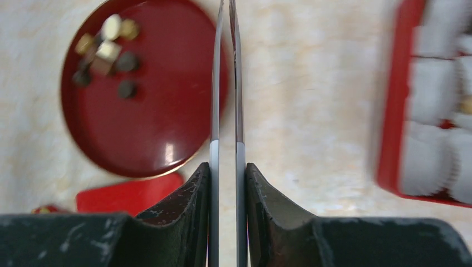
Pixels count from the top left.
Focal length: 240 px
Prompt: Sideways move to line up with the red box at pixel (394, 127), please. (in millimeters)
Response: Seen from the wrist camera, the red box at pixel (394, 127) is offset from the fingertips by 180 millimetres right.

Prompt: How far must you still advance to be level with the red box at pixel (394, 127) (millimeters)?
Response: Ignoring sideways offset, the red box at pixel (394, 127) is ahead of the fingertips along the approach axis by 96 millimetres.

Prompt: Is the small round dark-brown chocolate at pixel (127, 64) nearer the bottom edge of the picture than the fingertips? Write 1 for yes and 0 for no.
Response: 0.

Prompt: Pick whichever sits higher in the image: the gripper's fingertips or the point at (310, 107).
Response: In the image, the point at (310, 107) appears higher than the gripper's fingertips.

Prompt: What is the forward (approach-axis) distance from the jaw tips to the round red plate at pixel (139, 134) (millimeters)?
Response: Along the gripper's pointing direction, the round red plate lies ahead of the fingertips by 170 millimetres.

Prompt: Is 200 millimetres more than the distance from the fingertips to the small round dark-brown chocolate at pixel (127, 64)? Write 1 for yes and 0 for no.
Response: 0

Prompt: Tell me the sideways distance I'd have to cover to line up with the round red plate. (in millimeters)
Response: The lateral shift required before the jaws line up with the round red plate is 151 millimetres left.

